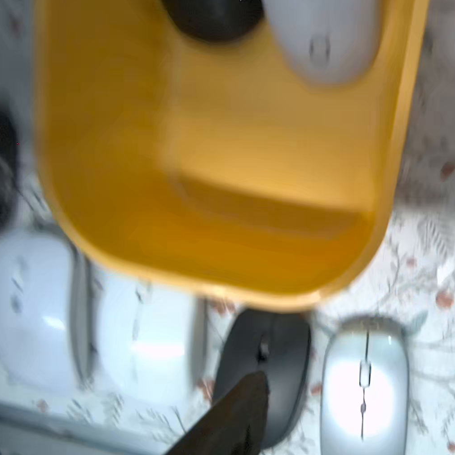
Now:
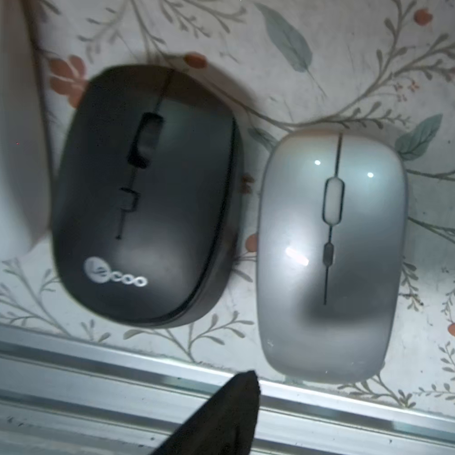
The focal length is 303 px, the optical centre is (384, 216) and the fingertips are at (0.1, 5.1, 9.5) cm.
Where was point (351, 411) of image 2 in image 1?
out of view
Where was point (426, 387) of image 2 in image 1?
out of view
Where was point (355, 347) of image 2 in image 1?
out of view
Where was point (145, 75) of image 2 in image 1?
[264, 313]
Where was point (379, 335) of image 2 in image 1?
out of view
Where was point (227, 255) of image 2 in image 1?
[303, 399]
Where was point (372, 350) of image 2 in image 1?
out of view
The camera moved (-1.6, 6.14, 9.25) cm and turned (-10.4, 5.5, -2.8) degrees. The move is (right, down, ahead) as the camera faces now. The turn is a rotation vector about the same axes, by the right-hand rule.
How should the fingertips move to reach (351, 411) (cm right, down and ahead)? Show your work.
Match in image 1: out of view, so can't triangulate
Estimated depth: about 17.0 cm
Right of the camera: about -1.8 cm
Down from the camera: about 10.2 cm
Offset = (right, down, depth) - fingertips = (-1.8, 10.2, 17.0) - (0.1, 5.1, 9.5) = (-1.9, 5.1, 7.5) cm
Would closing now pinch that exact spot? no
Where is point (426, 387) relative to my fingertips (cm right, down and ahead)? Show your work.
Match in image 1: out of view, so can't triangulate
Estimated depth: about 16.6 cm
Right of the camera: about 2.3 cm
Down from the camera: about 8.8 cm
Offset = (right, down, depth) - fingertips = (2.3, 8.8, 16.6) - (0.1, 5.1, 9.5) = (2.2, 3.7, 7.1) cm
Would closing now pinch that exact spot? no
